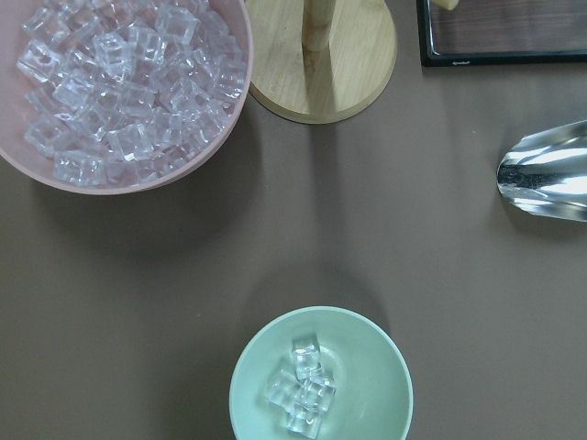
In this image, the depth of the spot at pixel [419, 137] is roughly 39.5 centimeters.
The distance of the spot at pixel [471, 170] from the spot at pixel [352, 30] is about 17.0 centimeters.
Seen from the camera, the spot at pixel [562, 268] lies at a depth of 38.9 centimeters.
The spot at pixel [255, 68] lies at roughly 38.5 centimeters from the camera.
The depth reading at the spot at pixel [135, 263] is 37.4 centimeters.
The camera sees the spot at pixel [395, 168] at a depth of 39.1 centimeters.
